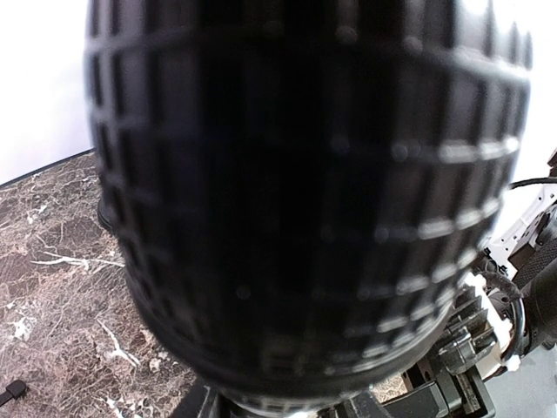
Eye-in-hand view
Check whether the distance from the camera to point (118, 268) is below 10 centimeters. No
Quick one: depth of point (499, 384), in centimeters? 38.8 centimeters.
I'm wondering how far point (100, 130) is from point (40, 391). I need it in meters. Roughly 0.319 meters in a straight line.
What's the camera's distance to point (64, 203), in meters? About 0.380 meters from the camera.
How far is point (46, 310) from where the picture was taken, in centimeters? That's 26.0 centimeters.
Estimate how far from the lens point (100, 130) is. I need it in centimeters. The camera is 3.9 centimeters from point (100, 130).
